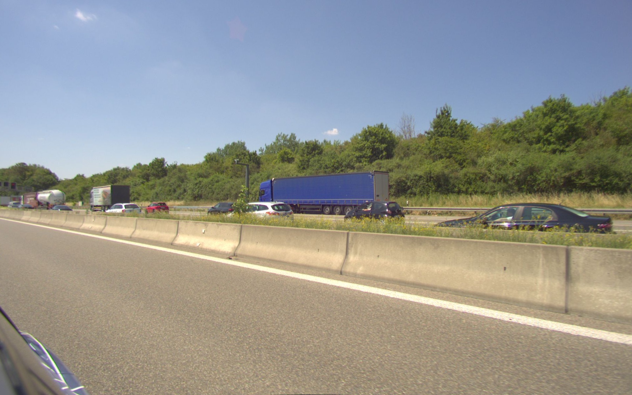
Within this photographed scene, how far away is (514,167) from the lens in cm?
3186

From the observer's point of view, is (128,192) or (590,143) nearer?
(590,143)

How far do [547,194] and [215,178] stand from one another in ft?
180

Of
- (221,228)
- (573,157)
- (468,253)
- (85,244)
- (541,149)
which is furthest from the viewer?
(541,149)

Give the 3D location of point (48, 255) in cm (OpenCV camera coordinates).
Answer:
(-741, 162, 926)

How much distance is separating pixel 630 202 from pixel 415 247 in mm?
28050

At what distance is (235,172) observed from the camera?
66.7 meters

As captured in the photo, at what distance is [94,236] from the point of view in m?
14.6

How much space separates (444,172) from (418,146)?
38.9 ft

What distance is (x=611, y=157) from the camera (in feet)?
88.2

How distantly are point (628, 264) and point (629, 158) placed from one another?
32.8 m

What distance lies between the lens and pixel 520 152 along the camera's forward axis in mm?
34178

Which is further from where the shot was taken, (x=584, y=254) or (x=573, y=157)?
(x=573, y=157)

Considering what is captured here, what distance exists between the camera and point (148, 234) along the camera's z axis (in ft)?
40.5

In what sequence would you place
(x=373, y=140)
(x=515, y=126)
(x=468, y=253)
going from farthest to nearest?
(x=373, y=140) > (x=515, y=126) > (x=468, y=253)

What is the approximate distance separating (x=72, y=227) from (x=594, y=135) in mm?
43145

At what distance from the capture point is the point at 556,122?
32671 mm

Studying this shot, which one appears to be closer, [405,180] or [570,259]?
[570,259]

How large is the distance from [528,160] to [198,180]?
58695mm

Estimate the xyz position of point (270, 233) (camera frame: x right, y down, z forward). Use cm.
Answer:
(-99, 88, 801)

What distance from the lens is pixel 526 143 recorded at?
36.7 meters

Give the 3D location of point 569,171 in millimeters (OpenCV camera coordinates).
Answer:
(22556, -2060, 28678)

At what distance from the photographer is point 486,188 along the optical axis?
33516mm
